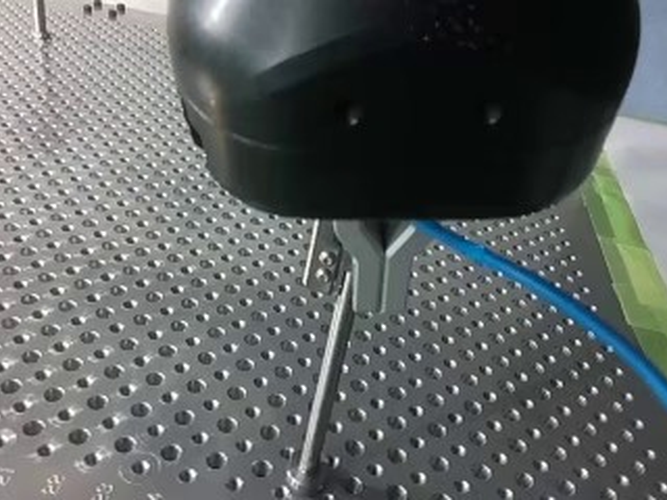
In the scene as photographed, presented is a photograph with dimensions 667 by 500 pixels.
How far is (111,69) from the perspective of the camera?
627 millimetres

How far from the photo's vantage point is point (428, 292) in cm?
40.4

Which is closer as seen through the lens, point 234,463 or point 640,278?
point 234,463

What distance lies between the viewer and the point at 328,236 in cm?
20.0

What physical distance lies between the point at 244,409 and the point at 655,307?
11.71 inches

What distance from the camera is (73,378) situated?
0.299 m

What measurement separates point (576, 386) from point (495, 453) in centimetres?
7.9

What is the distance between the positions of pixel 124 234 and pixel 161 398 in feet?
0.465

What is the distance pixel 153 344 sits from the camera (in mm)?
325

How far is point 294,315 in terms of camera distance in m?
0.363

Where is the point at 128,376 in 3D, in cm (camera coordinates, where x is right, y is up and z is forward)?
(-9.9, -6.1, 30.5)

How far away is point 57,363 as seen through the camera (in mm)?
305

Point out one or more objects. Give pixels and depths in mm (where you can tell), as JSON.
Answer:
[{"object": "green tape", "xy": [630, 251], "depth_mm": 496}, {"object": "perforated worktop", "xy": [92, 313], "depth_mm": 337}, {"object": "thin upright post", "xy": [322, 407], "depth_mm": 246}, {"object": "blue cable", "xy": [603, 330]}]

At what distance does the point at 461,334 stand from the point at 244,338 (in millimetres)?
131

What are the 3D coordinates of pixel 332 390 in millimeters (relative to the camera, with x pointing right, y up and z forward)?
(0, -54, 241)

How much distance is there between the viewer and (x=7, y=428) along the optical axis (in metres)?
0.270

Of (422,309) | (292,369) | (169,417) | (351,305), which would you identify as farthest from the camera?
(422,309)

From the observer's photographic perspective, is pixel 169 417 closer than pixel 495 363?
Yes
